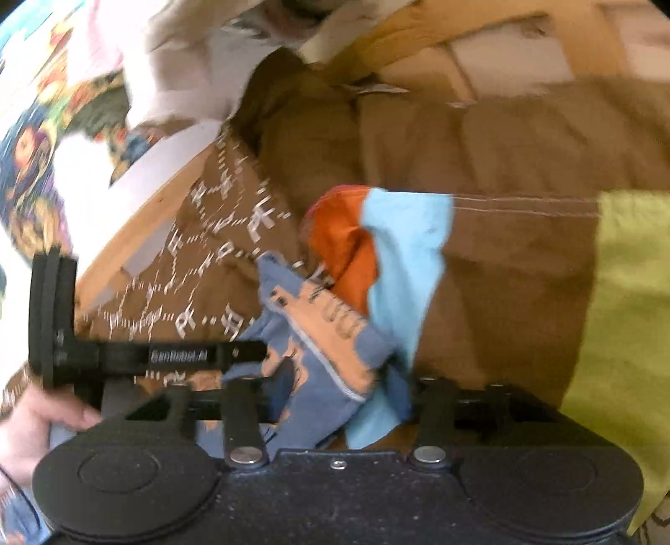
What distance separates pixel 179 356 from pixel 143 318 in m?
0.335

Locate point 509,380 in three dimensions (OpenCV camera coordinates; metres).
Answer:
(0.058, 0.031, 0.092)

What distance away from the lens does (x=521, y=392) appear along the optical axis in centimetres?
8.3

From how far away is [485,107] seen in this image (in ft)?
0.454

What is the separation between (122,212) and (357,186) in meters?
0.576

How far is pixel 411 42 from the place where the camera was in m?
0.256

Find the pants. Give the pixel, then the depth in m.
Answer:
[318, 343], 0.173 m

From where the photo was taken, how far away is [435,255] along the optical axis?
122 mm

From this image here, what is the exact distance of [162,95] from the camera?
0.235 meters

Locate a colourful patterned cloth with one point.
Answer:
(37, 159)

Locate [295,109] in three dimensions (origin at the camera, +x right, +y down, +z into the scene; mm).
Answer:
(-53, -217, 332)

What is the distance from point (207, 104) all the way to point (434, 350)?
0.330 metres

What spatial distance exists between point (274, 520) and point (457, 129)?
19.3 cm

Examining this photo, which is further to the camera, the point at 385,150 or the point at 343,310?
the point at 385,150

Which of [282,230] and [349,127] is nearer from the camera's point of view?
[282,230]

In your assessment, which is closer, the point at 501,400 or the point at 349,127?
the point at 501,400

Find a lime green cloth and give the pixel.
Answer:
(624,335)

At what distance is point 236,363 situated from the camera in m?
0.212

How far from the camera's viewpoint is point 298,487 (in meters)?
0.048

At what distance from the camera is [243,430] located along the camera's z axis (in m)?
0.064
